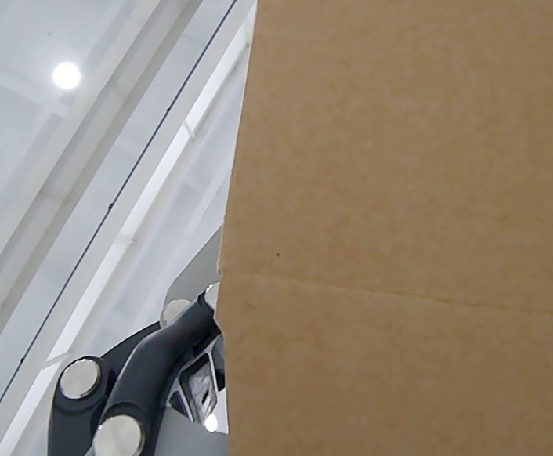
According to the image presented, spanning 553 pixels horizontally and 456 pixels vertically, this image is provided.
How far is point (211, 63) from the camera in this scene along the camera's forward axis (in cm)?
309.2

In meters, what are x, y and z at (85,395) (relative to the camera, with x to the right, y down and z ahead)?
(-0.039, 0.033, 0.077)

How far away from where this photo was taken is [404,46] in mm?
61

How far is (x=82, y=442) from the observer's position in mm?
73

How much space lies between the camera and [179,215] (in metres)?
3.791

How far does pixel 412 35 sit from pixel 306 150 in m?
0.028

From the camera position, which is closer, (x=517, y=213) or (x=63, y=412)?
(x=517, y=213)

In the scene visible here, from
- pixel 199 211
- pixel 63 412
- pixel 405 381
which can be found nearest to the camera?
pixel 405 381

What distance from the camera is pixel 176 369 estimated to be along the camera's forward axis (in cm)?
8.3

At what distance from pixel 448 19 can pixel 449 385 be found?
0.059 m

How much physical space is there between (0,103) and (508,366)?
4006mm

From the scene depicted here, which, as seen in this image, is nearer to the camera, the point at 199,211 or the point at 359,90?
the point at 359,90

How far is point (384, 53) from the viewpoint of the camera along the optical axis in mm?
61

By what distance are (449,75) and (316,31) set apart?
24 mm

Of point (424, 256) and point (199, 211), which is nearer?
point (424, 256)

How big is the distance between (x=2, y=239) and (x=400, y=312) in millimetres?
3782

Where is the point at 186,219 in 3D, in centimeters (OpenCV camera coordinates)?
(-95.7, -7.8, 379.3)

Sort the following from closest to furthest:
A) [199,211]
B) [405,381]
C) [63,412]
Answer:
[405,381] < [63,412] < [199,211]

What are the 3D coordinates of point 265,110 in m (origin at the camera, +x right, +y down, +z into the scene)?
(-0.003, -0.019, 0.060)

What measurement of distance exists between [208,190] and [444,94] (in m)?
3.805

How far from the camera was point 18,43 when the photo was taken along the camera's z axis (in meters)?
2.998

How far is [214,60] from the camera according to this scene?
3091mm

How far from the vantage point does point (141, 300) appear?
3.820 m
